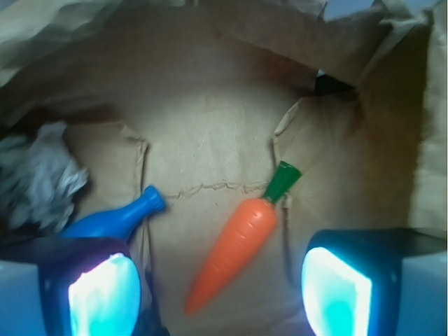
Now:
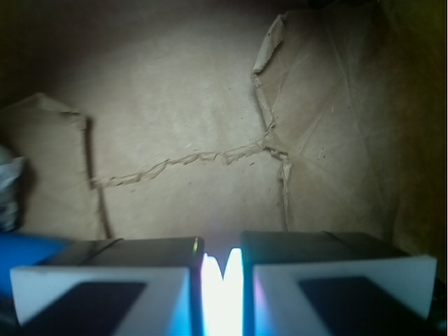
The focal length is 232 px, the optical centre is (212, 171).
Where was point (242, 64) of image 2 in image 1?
[264, 124]
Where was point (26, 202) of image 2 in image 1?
[80, 203]
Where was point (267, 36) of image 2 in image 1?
[287, 113]
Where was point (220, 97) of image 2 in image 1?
[246, 145]
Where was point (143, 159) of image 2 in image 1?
[184, 181]
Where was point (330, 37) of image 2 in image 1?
[324, 116]
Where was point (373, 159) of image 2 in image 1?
[344, 202]
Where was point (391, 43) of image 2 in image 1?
[365, 128]
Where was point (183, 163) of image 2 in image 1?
[214, 188]
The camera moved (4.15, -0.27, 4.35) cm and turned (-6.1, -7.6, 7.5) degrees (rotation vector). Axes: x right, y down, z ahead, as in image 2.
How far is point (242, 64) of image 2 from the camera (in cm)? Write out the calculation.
In image 1: (264, 124)
Lens distortion: small
Without the rotation = (264, 124) rotated by (6.1, 7.6, -7.5) degrees = (291, 86)
Parallax in x = 291 - 242 = 49 px
Pixels from centre = 291 - 212 = 79 px
Depth = (focal length × move right - pixels from centre × move ahead) / parallax = (232 × 4.15 - 79 × 4.35) / 49 = (962.8 - 343.65) / 49 = 619.15 / 49 = 12.6 cm
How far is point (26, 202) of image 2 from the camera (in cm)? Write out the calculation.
In image 1: (80, 203)
Lens distortion: too large to triangulate
Depth by eye ≈ 12.9 cm
